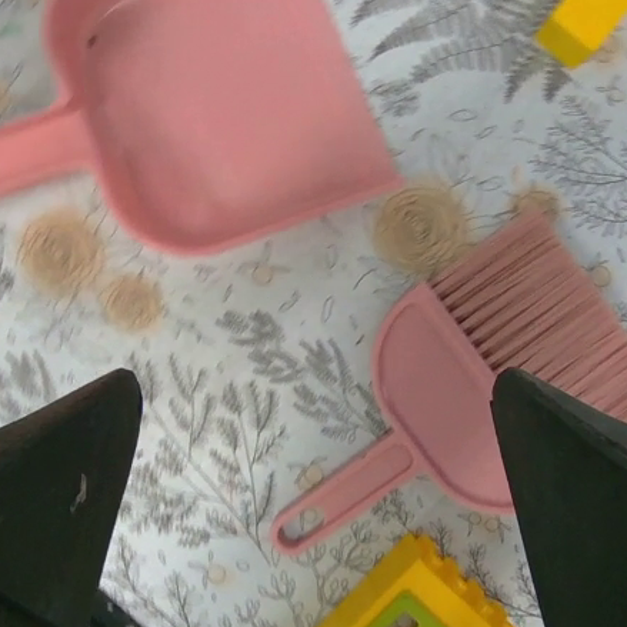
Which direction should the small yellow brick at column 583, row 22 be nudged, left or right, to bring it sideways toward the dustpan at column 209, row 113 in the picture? Left
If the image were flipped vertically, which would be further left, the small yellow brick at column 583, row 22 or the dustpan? The dustpan
